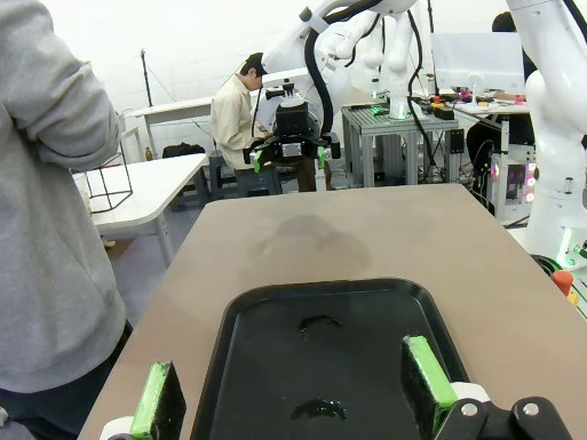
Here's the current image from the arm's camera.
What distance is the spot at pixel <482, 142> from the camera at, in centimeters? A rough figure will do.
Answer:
Its depth is about 263 cm.
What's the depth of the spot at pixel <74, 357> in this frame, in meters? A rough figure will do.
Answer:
It's 0.47 m away.
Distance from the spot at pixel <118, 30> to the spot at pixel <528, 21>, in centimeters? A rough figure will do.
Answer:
It comes to 363 cm.
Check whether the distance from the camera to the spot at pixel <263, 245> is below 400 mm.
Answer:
no
